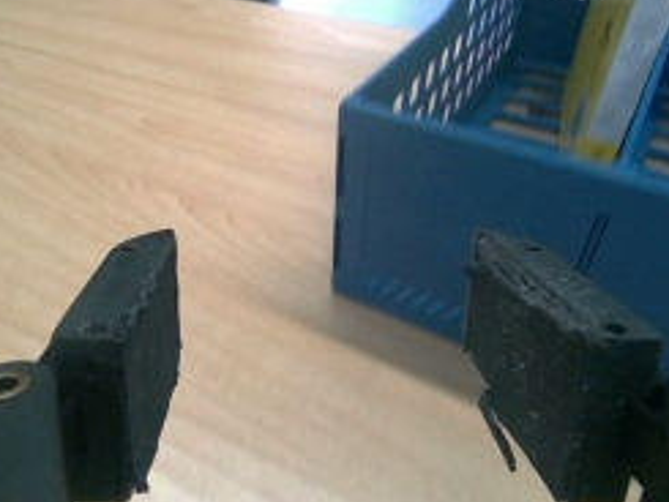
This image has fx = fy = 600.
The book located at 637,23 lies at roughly 230 millimeters from the camera.
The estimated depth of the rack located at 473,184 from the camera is 188 millimeters.
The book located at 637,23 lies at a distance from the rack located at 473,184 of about 103 millimeters.
